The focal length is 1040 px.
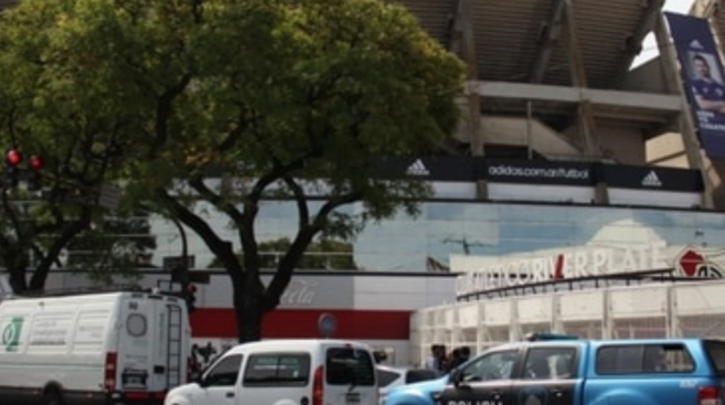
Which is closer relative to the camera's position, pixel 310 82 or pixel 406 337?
pixel 310 82

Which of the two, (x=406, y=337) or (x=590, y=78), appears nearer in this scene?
(x=406, y=337)

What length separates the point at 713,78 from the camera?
61.4 m

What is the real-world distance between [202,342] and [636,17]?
3705 cm

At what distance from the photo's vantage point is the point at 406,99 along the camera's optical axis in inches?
888

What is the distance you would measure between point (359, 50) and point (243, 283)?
6277 millimetres

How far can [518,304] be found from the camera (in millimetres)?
30664

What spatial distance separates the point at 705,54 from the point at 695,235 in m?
14.2

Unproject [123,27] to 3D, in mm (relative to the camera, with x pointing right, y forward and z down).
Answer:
(-5145, 22712, -3784)

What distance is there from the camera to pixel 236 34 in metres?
22.0

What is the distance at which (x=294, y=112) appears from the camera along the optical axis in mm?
22046

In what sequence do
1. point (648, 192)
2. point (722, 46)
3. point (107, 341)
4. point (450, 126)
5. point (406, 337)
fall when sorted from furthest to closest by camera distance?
1. point (722, 46)
2. point (648, 192)
3. point (406, 337)
4. point (450, 126)
5. point (107, 341)

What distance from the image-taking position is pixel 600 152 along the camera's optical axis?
203 feet

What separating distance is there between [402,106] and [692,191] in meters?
38.8

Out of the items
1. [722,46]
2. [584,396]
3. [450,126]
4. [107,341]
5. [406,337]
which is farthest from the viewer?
[722,46]

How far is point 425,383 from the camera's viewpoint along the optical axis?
1429 centimetres

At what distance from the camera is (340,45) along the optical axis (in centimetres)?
2274

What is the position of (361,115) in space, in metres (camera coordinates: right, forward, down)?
(-0.02, 22.36, -1.88)

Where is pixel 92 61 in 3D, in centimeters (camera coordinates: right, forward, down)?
(-593, 2322, -311)

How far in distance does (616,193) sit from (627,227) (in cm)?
319

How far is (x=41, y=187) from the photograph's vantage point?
27893mm

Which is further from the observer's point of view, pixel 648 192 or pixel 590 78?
pixel 590 78

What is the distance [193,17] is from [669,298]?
12511mm
